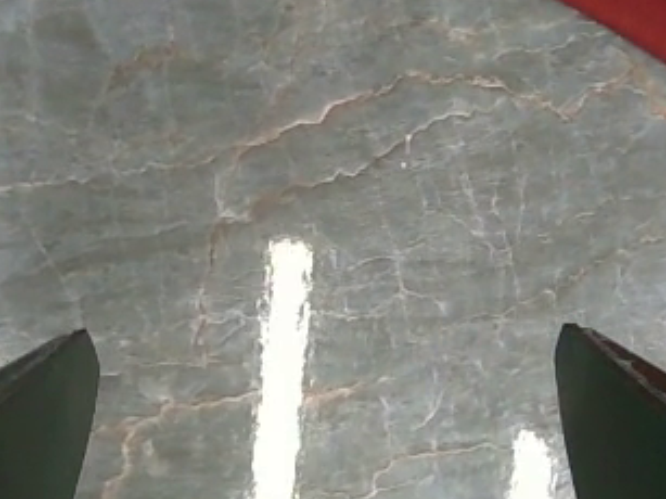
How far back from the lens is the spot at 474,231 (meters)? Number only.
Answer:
0.31
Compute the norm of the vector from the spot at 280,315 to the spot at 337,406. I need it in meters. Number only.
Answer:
0.04
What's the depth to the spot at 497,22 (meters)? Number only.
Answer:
0.31
